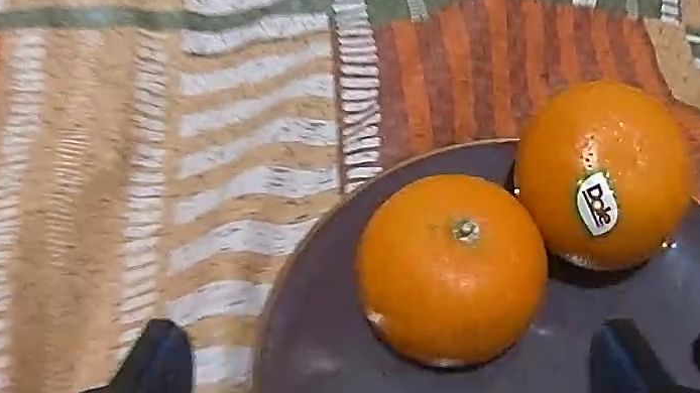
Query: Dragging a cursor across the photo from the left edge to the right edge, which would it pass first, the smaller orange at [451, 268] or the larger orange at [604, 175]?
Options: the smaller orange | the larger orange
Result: the smaller orange
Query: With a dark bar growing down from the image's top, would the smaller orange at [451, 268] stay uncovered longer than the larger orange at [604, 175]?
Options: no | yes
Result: yes
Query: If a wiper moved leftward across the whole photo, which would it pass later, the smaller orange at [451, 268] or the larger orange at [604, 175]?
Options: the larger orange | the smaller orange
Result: the smaller orange
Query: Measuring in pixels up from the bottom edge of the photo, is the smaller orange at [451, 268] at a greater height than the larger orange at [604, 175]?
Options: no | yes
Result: no
